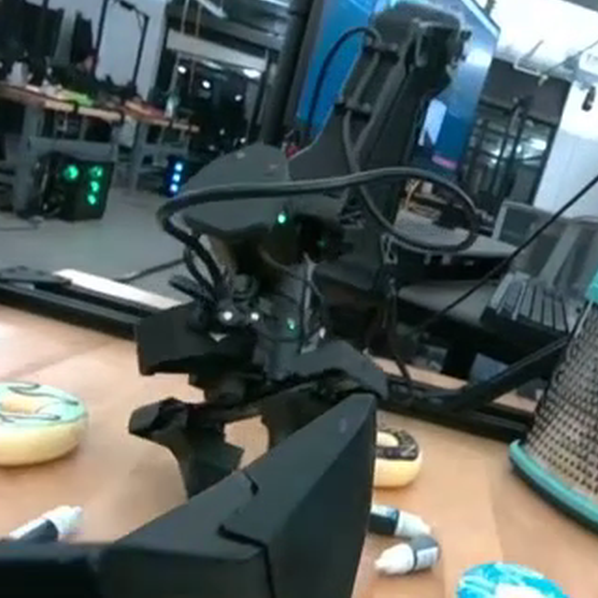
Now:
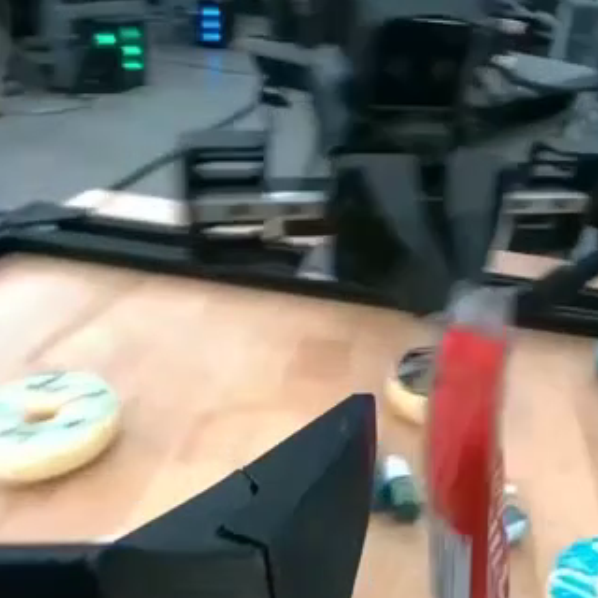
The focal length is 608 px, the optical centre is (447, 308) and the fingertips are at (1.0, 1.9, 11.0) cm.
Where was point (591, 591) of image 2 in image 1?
[491, 591]
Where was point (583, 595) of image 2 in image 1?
[484, 593]
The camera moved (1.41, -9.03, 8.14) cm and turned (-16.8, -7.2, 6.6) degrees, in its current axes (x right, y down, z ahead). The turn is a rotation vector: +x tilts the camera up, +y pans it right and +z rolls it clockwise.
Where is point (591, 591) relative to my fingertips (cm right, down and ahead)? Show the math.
In image 1: (491, 591)
Lens distortion: small
Without the rotation = (491, 591) rotated by (16.8, 7.2, -6.6) degrees = (583, 388)
Shift in y = 388 - 591 = -203 px
Pixels from centre = 388 - 308 = 80 px
Depth = (focal length * move down - pixels from centre * move ahead) / shift = (608 * (-9.03) - 80 * 8.14) / (-203) = (-5490.24 - 651.2) / (-203) = -6141.44 / (-203) = 30.3 cm
Right of the camera: about 7.2 cm
Down from the camera: about 14.2 cm
Offset = (right, down, depth) - fingertips = (7.2, 14.2, 30.3) - (1.0, 1.9, 11.0) = (6.2, 12.3, 19.3) cm
Between the fingers? no
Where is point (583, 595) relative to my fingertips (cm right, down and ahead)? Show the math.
In image 1: (484, 593)
Lens distortion: small
Without the rotation = (484, 593) rotated by (16.8, 7.2, -6.6) degrees = (576, 390)
Shift in y = 390 - 595 = -205 px
Pixels from centre = 390 - 308 = 82 px
Depth = (focal length * move down - pixels from centre * move ahead) / shift = (608 * (-9.03) - 82 * 8.14) / (-205) = (-5490.24 - 667.48) / (-205) = -6157.72 / (-205) = 30.0 cm
Right of the camera: about 6.8 cm
Down from the camera: about 14.3 cm
Offset = (right, down, depth) - fingertips = (6.8, 14.3, 30.0) - (1.0, 1.9, 11.0) = (5.8, 12.4, 19.0) cm
Between the fingers? no
